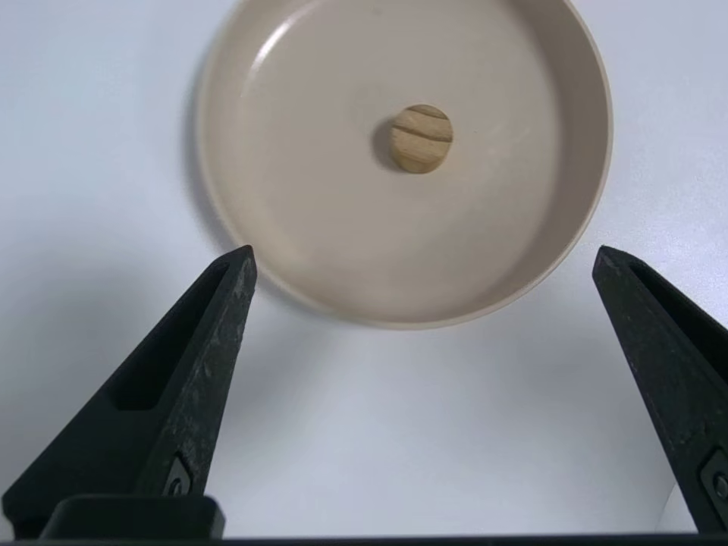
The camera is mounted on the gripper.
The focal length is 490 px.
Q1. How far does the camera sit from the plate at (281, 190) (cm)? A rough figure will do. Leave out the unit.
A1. 28

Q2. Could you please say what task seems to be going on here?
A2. Possibly picking up or placing a small wooden piece

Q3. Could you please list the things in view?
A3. Round beige dish, small wooden piece, black gripper fingers, white surface

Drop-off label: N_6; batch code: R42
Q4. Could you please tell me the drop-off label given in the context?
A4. N_6

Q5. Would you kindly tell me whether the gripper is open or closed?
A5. Open

